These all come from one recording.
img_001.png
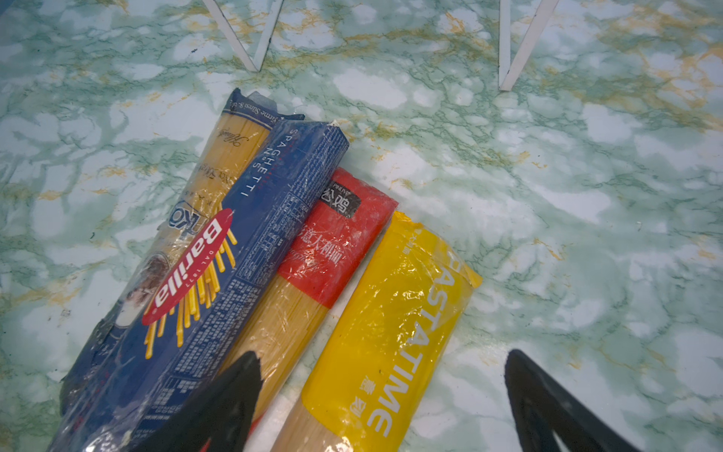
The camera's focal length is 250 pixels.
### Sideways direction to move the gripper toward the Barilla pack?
left

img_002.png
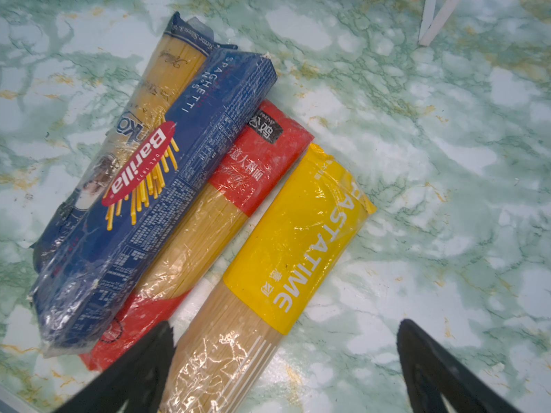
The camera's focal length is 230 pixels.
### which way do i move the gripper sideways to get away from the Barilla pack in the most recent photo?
right

